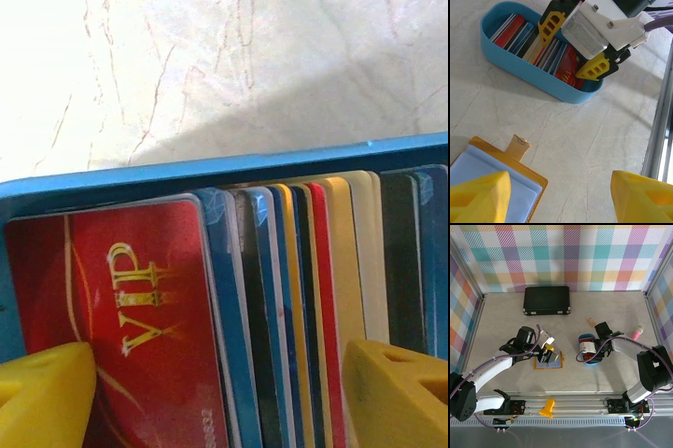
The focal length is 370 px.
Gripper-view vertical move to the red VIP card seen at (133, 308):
Up.
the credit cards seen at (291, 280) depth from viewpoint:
3.4 in.
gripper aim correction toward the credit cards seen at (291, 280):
0.7 in right / 0.9 in up.
